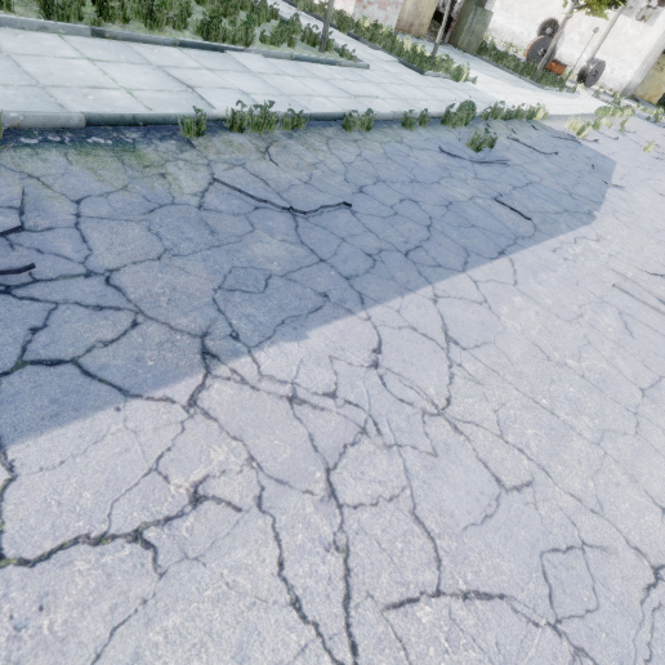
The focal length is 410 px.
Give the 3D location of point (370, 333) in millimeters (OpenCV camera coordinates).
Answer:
(331, 1, 3542)

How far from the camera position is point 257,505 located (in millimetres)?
2274

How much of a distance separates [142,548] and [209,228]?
2.79 meters

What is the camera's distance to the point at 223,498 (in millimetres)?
2253

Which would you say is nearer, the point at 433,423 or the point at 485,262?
the point at 433,423

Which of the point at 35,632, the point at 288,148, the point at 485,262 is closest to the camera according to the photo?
the point at 35,632

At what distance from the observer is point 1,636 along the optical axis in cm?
166

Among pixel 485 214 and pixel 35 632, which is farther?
pixel 485 214

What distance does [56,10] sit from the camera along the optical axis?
6196 millimetres

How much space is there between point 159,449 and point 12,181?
2.72m

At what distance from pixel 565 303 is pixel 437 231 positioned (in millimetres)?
1807

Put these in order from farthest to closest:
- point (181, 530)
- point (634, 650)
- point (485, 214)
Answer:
point (485, 214) > point (634, 650) > point (181, 530)

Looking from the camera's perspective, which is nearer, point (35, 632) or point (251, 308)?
point (35, 632)

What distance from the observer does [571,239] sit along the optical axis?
667 cm

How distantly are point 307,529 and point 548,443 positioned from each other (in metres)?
2.09

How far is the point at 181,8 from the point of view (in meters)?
9.16

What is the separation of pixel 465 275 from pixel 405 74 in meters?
11.0

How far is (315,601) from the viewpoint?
2.04 m

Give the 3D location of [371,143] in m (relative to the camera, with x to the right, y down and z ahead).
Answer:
(0.69, -3.29, 7.05)

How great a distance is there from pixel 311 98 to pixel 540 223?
16.0 ft

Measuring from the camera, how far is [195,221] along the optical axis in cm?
393

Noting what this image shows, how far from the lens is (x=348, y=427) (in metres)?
2.80

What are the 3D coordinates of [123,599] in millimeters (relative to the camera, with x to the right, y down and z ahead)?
(-902, 1152, 1841)
